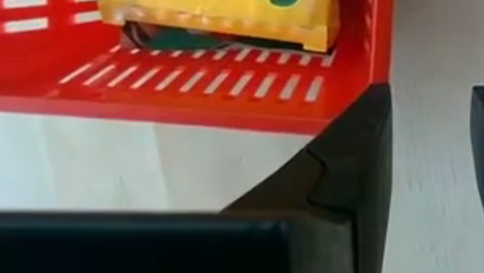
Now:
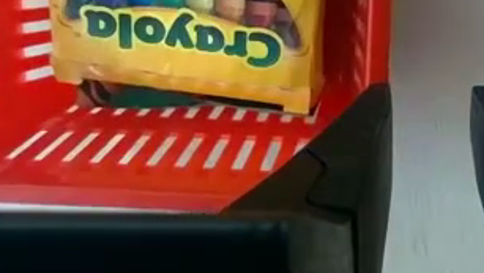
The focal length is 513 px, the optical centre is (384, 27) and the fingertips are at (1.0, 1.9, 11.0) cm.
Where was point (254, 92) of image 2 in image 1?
[276, 30]
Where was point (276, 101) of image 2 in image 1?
[296, 40]
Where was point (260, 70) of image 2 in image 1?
[282, 9]
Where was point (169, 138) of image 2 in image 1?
[199, 72]
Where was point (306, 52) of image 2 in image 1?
out of view
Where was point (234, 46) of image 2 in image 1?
out of view
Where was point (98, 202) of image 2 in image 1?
[140, 116]
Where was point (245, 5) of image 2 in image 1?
out of view
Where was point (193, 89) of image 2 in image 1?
[222, 28]
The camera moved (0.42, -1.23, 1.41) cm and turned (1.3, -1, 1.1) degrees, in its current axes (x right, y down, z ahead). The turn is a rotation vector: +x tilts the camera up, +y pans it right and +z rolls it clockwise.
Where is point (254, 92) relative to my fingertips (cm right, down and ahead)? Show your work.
Match in image 1: (276, 30)
Lens distortion: small
Without the rotation = (276, 30) rotated by (-1.3, 1, -1.1) degrees = (285, 44)
Parallax in y = 44 - 92 = -48 px
Pixels from centre = 44 - 27 = 17 px
Depth = (focal length × move down - pixels from centre × move ahead) / parallax = (513 × (-1.23) - 17 × 1.41) / (-48) = (-630.99 - 23.97) / (-48) = -654.96 / (-48) = 13.6 cm
Right of the camera = (x - centre x) × depth / focal length = (254 - 384) × 13.6 / 513 = -3.4 cm
Down from the camera = (y - centre y) × depth / focal length = (92 - 27) × 13.6 / 513 = 1.7 cm
Offset = (right, down, depth) - fingertips = (-3.4, 1.7, 13.6) - (1.0, 1.9, 11.0) = (-4.4, -0.2, 2.6) cm
Between the fingers? no
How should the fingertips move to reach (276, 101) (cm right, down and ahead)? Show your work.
Match in image 1: (296, 40)
Lens distortion: small
Without the rotation = (296, 40) rotated by (-1.3, 1, -1.1) degrees = (305, 53)
Parallax in y = 53 - 101 = -48 px
Pixels from centre = 53 - 27 = 26 px
Depth = (focal length × move down - pixels from centre × move ahead) / parallax = (513 × (-1.23) - 26 × 1.41) / (-48) = (-630.99 - 36.66) / (-48) = -667.65 / (-48) = 13.9 cm
Right of the camera = (x - centre x) × depth / focal length = (276 - 384) × 13.9 / 513 = -2.9 cm
Down from the camera = (y - centre y) × depth / focal length = (101 - 27) × 13.9 / 513 = 2.0 cm
Offset = (right, down, depth) - fingertips = (-2.9, 2.0, 13.9) - (1.0, 1.9, 11.0) = (-3.9, 0.1, 2.9) cm
Between the fingers? no
